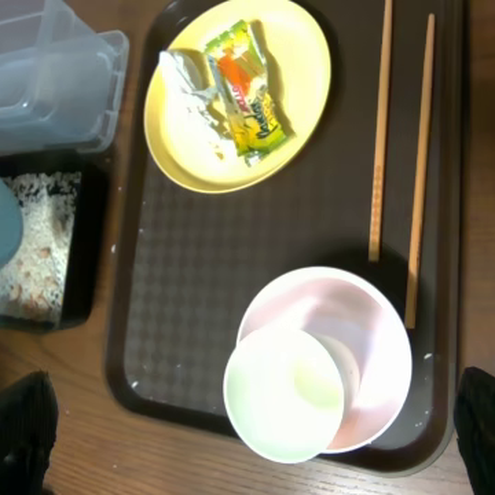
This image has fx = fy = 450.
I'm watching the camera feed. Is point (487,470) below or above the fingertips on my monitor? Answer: below
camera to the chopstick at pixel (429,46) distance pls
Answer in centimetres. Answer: 33.5 centimetres
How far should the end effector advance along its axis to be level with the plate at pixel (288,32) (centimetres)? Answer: 35.5 centimetres
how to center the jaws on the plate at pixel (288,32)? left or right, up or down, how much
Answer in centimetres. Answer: 3.4 centimetres to the right and 7.9 centimetres up
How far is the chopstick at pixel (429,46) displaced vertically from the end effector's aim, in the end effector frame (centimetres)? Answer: 6.9 centimetres up
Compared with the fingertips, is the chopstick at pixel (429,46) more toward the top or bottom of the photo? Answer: top
